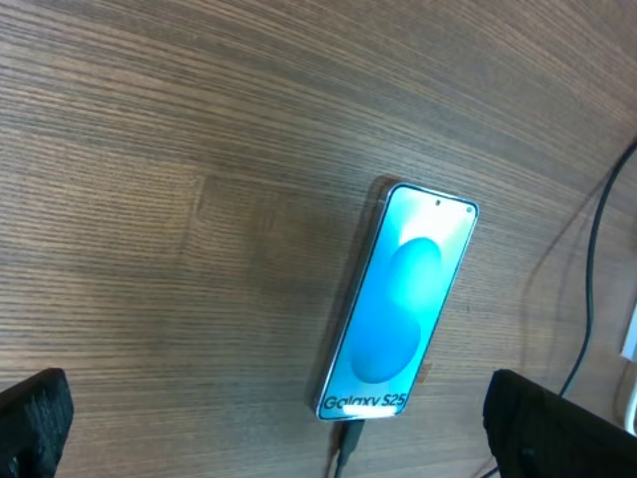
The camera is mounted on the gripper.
How far does the hand need to go straight ahead to be even with the phone at x=425, y=221?
1) 144 millimetres
2) 218 millimetres

1

How far left/right must the TCP travel to sit in line with the phone at x=425, y=221?
1) left: 78 millimetres
2) right: 78 millimetres

2

